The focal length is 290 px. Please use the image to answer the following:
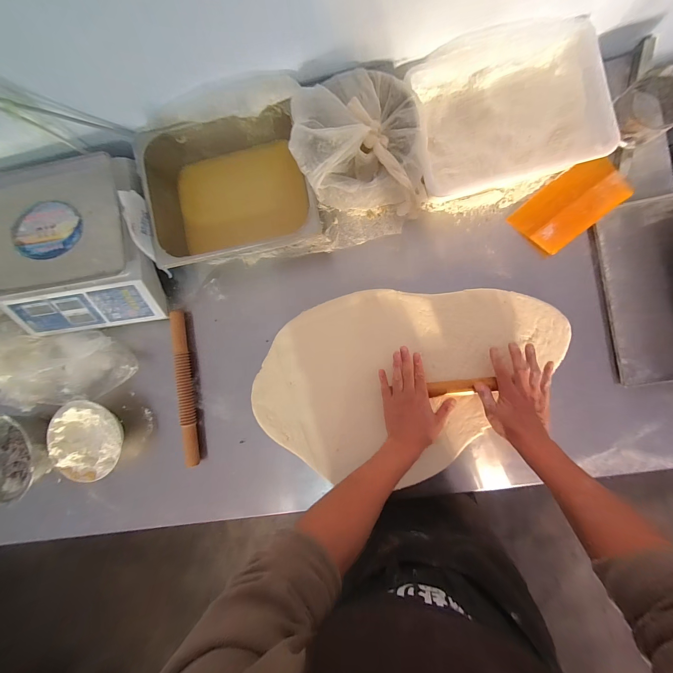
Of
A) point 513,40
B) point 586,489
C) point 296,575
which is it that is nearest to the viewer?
point 296,575

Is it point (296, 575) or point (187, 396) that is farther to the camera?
point (187, 396)

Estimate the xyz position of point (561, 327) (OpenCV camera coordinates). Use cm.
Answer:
(44.0, -1.7, 56.9)

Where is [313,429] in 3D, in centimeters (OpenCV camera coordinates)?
(-5.1, 20.2, 63.1)

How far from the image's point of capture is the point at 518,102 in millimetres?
541

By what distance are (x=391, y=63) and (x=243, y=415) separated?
0.74 m

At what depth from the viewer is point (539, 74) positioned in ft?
1.72

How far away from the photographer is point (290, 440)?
0.63 metres

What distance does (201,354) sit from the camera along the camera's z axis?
674 millimetres

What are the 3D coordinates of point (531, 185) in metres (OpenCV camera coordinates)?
(0.383, -0.296, 0.571)

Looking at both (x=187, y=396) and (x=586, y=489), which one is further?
(x=187, y=396)

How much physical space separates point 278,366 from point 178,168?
0.48 meters

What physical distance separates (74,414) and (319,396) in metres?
0.54

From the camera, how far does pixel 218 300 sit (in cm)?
65.6

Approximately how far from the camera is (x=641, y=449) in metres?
0.57

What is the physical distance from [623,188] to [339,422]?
2.329 feet

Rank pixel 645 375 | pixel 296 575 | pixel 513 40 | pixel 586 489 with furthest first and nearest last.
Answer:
pixel 645 375 > pixel 513 40 > pixel 586 489 > pixel 296 575

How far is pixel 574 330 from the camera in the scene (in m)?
0.60

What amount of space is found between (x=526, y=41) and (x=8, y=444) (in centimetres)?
135.2

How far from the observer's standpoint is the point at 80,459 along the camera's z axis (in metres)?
0.64

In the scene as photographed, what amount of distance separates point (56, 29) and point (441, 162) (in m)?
0.65

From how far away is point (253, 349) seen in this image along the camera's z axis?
2.201ft
